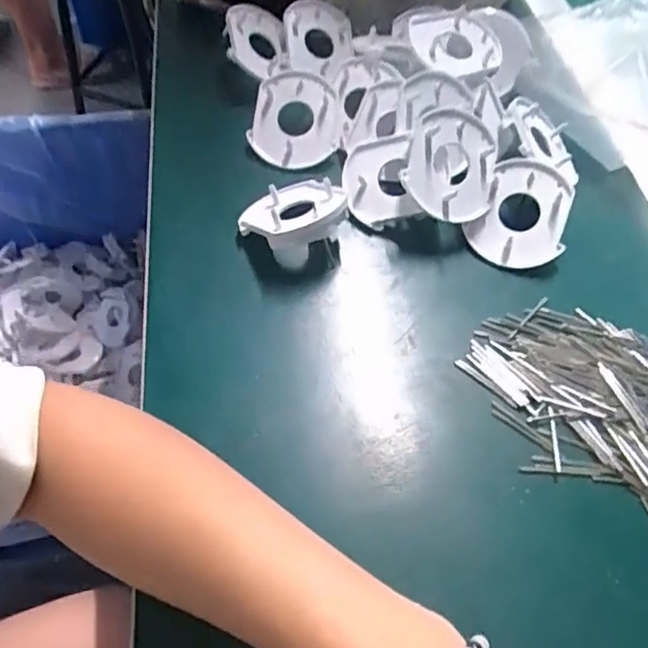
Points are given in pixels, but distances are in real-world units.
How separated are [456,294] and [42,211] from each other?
57.6cm

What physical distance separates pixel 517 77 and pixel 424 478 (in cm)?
33.7

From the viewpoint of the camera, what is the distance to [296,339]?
36.2 centimetres

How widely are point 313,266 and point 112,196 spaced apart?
1.549 ft

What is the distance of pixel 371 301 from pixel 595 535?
168 millimetres

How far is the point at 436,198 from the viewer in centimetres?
38.9

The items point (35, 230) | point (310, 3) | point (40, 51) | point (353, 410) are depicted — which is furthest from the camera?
point (40, 51)

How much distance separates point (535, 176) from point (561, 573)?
0.238 m

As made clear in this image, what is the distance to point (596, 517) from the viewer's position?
0.951 feet

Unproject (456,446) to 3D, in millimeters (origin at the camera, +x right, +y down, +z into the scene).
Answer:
(69, 64, 307)

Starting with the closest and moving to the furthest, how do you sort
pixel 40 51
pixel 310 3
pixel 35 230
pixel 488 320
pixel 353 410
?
1. pixel 353 410
2. pixel 488 320
3. pixel 310 3
4. pixel 35 230
5. pixel 40 51

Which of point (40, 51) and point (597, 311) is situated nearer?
point (597, 311)

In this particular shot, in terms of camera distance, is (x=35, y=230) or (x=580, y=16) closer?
(x=580, y=16)

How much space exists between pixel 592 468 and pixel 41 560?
24.07 inches

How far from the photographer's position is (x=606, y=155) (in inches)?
17.19

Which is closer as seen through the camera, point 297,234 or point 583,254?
point 297,234

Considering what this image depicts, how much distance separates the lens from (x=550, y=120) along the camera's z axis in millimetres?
427

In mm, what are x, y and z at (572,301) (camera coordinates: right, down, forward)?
(153, -14, 364)

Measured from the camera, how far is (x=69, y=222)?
2.487 feet

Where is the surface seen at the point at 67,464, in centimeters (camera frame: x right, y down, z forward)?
(-10.0, 5.5, 22.9)

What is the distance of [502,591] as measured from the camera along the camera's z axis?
281mm

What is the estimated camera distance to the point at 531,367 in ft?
1.109

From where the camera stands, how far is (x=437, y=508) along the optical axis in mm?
294
